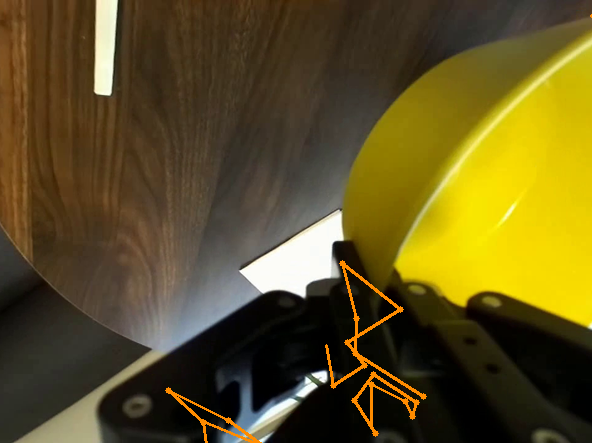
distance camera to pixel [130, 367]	1260 mm
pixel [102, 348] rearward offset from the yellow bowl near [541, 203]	948 mm
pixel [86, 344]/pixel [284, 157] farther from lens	pixel [86, 344]
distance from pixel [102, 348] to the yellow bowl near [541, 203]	1194 mm
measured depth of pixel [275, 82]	334 mm
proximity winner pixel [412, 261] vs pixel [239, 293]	pixel [412, 261]
